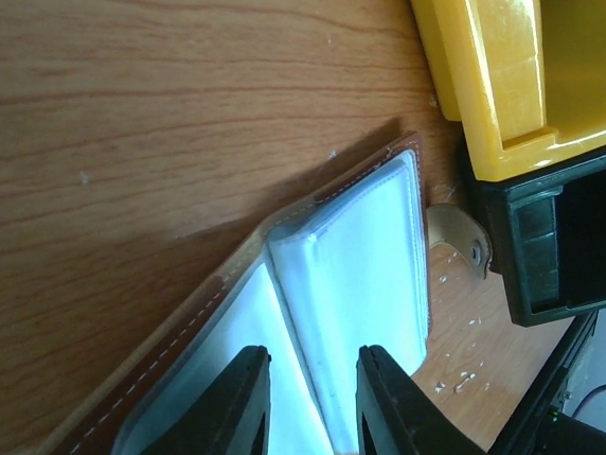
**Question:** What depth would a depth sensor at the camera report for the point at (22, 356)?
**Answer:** 0.08 meters from the camera.

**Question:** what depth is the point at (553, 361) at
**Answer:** Around 0.51 meters.

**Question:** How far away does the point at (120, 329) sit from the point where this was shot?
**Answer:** Somewhere near 0.09 meters.

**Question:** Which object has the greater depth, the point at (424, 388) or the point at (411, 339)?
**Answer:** The point at (424, 388) is the more distant one.

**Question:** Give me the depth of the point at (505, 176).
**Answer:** I'd estimate 0.16 meters.

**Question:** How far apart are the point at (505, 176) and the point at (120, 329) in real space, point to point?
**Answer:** That's roughly 0.14 meters.

